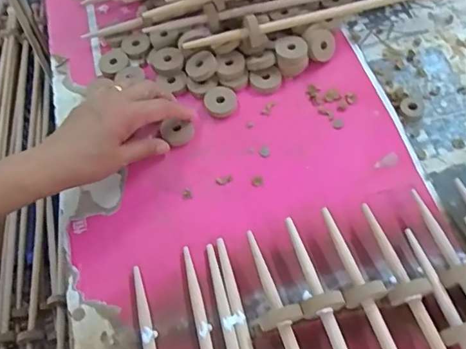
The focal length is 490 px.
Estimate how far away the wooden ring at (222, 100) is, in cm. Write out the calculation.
Edges: (203, 101), (237, 101)
Real size ≈ 3.8 cm
Size in the image = 237 − 203 = 34 px
Distance = focal length × real size ÷ size in the image = 490 × 3.8 ÷ 34 = 54.8 cm
